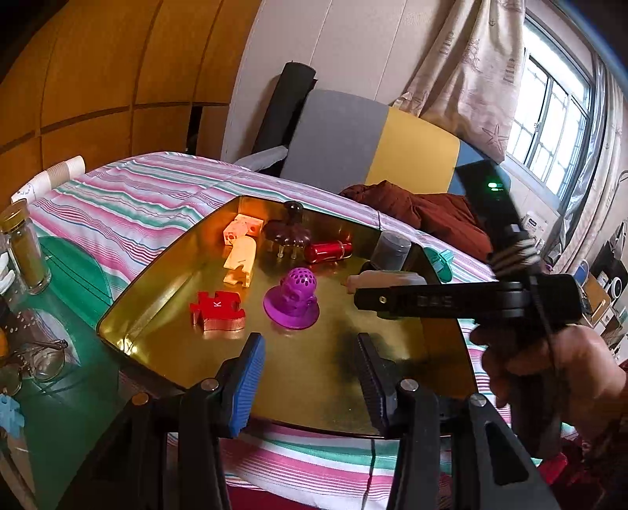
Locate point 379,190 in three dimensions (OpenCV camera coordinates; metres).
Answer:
(0.171, -0.202, 0.541)

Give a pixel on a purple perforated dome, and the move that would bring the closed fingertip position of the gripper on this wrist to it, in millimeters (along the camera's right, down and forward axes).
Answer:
(293, 298), offset (-13, -13, 82)

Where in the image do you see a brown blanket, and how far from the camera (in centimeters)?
[412,208], 55.8 centimeters

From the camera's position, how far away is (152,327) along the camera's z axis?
0.570ft

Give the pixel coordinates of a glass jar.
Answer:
(26,251)

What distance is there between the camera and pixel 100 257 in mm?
208

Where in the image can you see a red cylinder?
(328, 251)

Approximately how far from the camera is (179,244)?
0.675ft

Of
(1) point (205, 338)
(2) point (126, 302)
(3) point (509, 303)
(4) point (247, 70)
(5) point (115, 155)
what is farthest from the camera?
(4) point (247, 70)

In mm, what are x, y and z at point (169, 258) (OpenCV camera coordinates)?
(-126, -14, 194)

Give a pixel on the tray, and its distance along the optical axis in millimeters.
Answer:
(157,314), 185 millimeters

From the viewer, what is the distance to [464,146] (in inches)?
33.78

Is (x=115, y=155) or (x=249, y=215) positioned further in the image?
(x=115, y=155)

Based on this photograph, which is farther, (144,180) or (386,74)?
(386,74)

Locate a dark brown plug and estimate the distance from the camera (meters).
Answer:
[287,232], 0.288 meters

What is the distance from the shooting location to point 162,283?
19.2cm

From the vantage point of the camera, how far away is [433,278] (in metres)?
0.26

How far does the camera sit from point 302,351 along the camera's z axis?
0.20 m

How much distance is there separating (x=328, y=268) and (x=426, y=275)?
12.7 centimetres

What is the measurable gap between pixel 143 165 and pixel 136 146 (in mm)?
317

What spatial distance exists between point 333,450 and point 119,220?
0.40 m

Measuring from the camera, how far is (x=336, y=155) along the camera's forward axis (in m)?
0.96

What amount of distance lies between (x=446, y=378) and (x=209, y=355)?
0.21m
